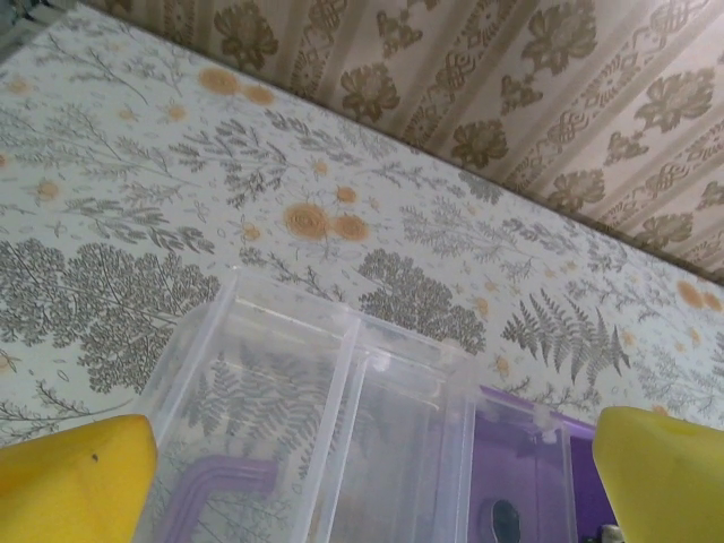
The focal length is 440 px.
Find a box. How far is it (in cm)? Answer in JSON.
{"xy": [335, 434], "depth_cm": 18.7}
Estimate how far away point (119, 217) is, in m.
0.326
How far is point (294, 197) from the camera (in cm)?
39.9
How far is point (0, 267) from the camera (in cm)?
27.9
